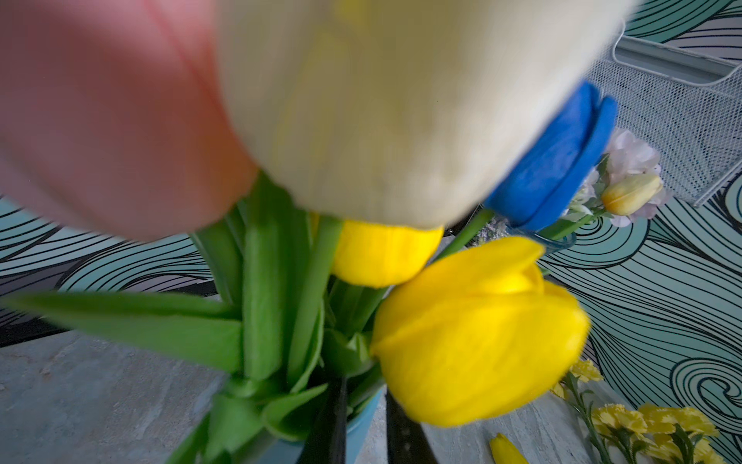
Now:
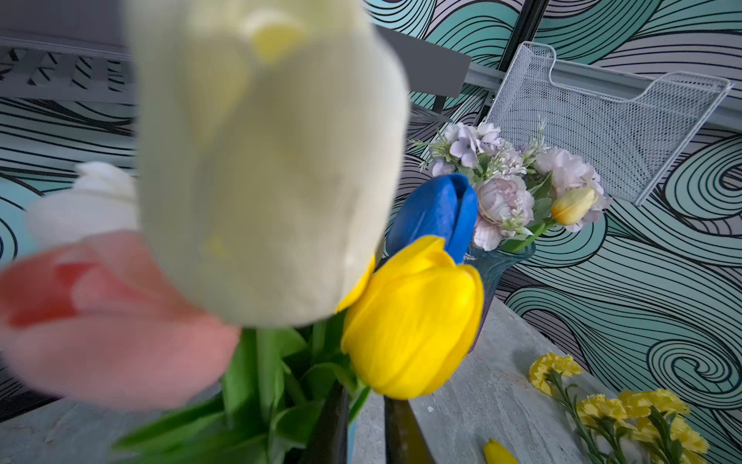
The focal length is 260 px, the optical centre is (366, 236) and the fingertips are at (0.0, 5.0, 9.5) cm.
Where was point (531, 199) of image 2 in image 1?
[595, 174]
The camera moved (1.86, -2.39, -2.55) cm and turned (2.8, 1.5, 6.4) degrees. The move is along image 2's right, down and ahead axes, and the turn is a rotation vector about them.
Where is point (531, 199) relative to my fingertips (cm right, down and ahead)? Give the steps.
Same point in image 1: (595, 174)
Lens distortion: small
With the camera's turn undone = (595, 174) rotated by (-2.8, -1.5, -6.4) degrees = (573, 165)
Shift in x = 573 - 531 = 42 px
Pixels from centre = 573 - 366 = 207 px
Depth = (focal length × move right - pixels from centre × move ahead) / shift = (260 × 1.86 - 207 × (-2.55)) / 42 = (483.6 - (-527.85)) / 42 = 1011.45 / 42 = 24.1 cm
Right of the camera ≈ 15.4 cm
Down from the camera ≈ -3.2 cm
Offset = (right, down, depth) - fingertips = (15.4, -3.2, 24.1) - (0.0, 5.0, 9.5) = (15.4, -8.2, 14.6) cm
Between the fingers? no
